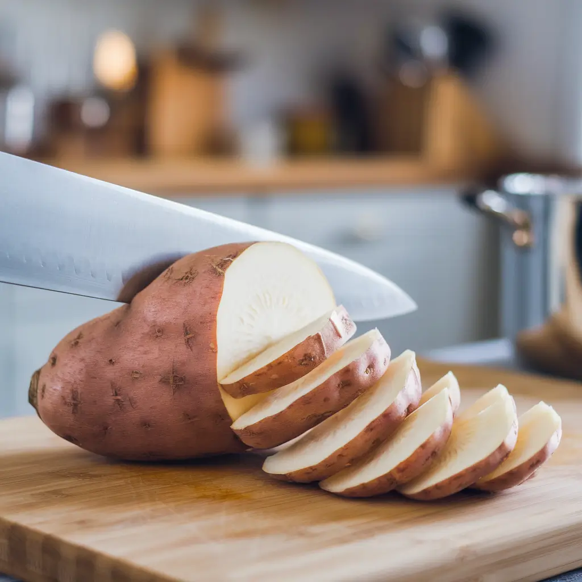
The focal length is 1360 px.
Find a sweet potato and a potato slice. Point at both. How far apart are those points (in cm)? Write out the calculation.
Sweet potato: at (178, 354), depth ≈ 50.8 cm
Potato slice: at (315, 394), depth ≈ 48.9 cm
Difference in the image plane ≈ 5.2 cm
Depth difference = 50.8 − 48.9 = 1.9 cm
Total distance = √(difference in the image plane² + depth difference²) = √(5.2² + 1.9²) = 5.5 cm
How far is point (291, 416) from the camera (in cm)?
49.1
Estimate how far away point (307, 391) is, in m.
0.490
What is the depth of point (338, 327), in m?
0.499
